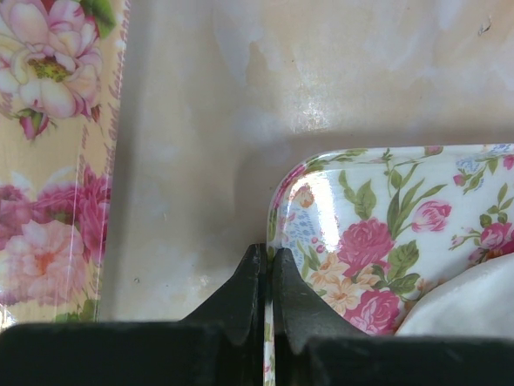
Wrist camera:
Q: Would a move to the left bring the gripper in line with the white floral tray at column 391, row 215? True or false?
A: False.
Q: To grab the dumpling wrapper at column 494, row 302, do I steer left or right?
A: The dumpling wrapper at column 494, row 302? right.
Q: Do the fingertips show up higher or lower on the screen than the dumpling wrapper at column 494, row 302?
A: In the picture, the fingertips appear higher than the dumpling wrapper at column 494, row 302.
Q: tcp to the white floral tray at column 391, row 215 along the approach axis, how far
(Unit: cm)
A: Roughly 2.0 cm ahead of the tips.
